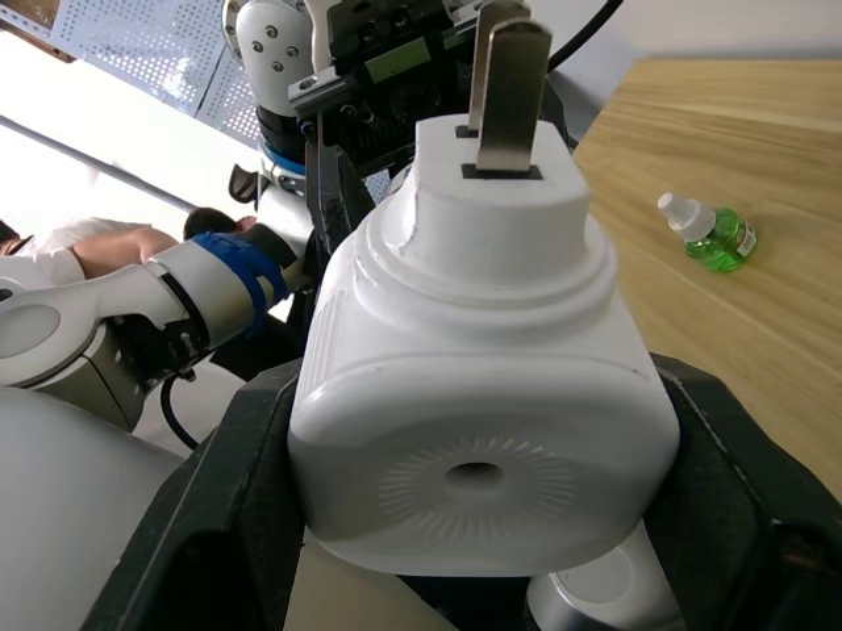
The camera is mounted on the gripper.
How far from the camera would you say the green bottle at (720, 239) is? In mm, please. The green bottle at (720, 239) has a depth from the camera of 409 mm.
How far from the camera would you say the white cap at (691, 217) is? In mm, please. The white cap at (691, 217) has a depth from the camera of 400 mm.
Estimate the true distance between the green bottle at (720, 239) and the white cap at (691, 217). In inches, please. Measured in 3D, the distance from the green bottle at (720, 239) to the white cap at (691, 217) is 1.3 in.
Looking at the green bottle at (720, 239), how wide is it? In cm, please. The green bottle at (720, 239) is approximately 4.3 cm in width.
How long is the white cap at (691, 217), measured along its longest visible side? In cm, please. Measured end to end, the white cap at (691, 217) is approximately 4.6 cm.
